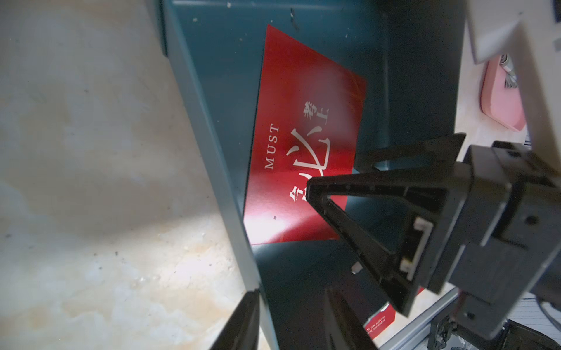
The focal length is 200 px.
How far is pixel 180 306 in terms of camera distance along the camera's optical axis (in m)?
0.132

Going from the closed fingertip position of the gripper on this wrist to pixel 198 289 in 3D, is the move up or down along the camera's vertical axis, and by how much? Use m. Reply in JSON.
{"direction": "down", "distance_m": 0.019}

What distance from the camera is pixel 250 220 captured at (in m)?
0.140

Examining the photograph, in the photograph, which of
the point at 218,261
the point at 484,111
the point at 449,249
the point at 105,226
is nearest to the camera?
the point at 449,249

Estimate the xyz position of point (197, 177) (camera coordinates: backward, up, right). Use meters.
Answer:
(-0.124, 0.004, -0.055)

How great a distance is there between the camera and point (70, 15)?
8.6cm

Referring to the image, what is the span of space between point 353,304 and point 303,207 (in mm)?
75

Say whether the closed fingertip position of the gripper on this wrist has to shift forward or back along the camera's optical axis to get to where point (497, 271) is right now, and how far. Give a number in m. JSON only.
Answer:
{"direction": "back", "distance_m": 0.022}

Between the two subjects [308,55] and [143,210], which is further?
[308,55]

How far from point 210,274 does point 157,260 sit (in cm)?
3.5

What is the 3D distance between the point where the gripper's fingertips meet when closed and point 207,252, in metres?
0.068

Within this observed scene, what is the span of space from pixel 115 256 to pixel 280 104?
13.0 cm

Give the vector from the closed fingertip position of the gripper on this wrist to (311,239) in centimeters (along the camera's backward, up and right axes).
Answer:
(-7.6, 0.5, 2.2)

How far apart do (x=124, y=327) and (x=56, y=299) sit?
0.121 feet

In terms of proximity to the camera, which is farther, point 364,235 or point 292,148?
point 292,148

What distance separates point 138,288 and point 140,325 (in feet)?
0.079

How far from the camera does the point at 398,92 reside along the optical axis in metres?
0.188

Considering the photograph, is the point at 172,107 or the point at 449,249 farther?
the point at 172,107

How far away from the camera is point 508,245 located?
0.225ft

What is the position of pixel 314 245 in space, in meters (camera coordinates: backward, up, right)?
(-0.175, -0.052, 0.026)

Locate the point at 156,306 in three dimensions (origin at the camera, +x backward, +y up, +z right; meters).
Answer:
(-0.125, -0.073, -0.083)

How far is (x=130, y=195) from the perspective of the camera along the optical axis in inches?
4.25

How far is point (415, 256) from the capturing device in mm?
82

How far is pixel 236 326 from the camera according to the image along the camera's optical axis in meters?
0.067

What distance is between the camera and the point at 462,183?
0.071m

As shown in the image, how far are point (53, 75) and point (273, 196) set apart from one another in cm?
12.3

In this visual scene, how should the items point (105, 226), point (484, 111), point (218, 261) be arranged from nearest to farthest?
point (105, 226)
point (218, 261)
point (484, 111)
